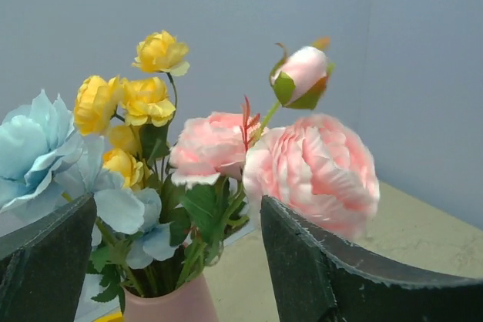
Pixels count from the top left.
Query: Sorting by position in the frame with the lowest in the image listed first, which of the pale-blue flower at (11, 158) or the yellow flower at (162, 53) comes first?
Result: the pale-blue flower
Query: In the picture, if the pale-blue flower at (11, 158) slid a little to the right, would the sideways gap between the pale-blue flower at (11, 158) and the vase widen?
Result: no
Query: To lose sight of the pale-blue flower at (11, 158) as quickly as possible by panning, which way should the camera go, right or left?
Result: right
Query: With depth measured from the camera, does `depth(the vase) < depth(the pale-blue flower at (11, 158))` hold?
Result: no
Query: Reading the photo as a north-up map, which of the vase or the pale-blue flower at (11, 158) would you reach first when walking in from its southern edge?
Result: the vase
Query: If the camera's view of one object were obstructed by the other after lining them up, which would be doing the obstructing, the pale-blue flower at (11, 158) or the yellow flower at (162, 53)?
Result: the pale-blue flower
